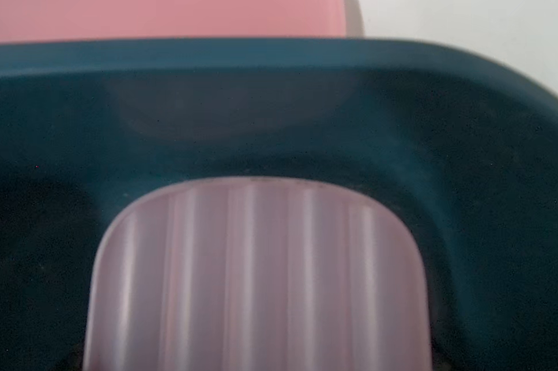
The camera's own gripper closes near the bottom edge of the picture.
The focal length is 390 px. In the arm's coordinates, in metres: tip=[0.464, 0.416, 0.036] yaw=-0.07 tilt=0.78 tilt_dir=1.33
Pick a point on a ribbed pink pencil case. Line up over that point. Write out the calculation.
Ribbed pink pencil case: pixel (257, 321)
Where the gripper would land: (252, 358)
Offset right in the image ≈ -0.004 m
Offset up in the image ≈ 0.011 m
Image right, in the arm's axes = (cos(yaw), sin(yaw)) = (cos(-0.07), sin(-0.07)) = (0.998, -0.070)
Image up, in the arm's axes = (-sin(yaw), cos(yaw)) = (0.070, 0.998)
Move = offset right × image right + offset up × image up = -0.004 × (0.998, -0.070) + 0.011 × (0.070, 0.998) = (-0.003, 0.011) m
Target = tip + move = (0.464, 0.416) + (-0.003, 0.011) = (0.461, 0.427) m
Length of the move = √((-0.003)² + 0.011²) = 0.011 m
Lined up already (within 0.02 m)? 0.011 < 0.02, so yes
